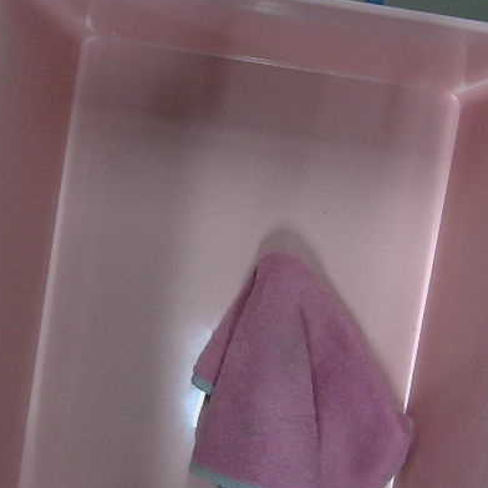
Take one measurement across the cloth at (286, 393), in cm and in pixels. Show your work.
Real size ≈ 13.1 cm
Edge pixels: (208, 342), (399, 467)
Apparent size = √((399 − 208)² + (467 − 342)²) = 228 px
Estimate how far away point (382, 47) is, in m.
0.275
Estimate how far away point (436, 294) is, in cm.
33.3
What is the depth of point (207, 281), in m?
0.338
